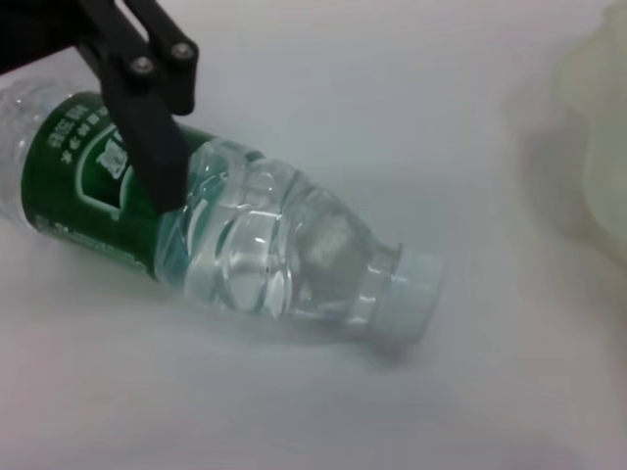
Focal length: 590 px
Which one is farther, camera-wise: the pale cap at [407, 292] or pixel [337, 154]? pixel [337, 154]
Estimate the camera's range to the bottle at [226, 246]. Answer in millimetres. 199 mm
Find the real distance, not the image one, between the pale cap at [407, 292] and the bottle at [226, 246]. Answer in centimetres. 6.3 cm
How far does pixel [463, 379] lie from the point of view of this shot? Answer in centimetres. 22.7 cm
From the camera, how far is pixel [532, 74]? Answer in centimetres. 34.2 cm
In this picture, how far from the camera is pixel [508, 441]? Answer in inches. 8.4 in
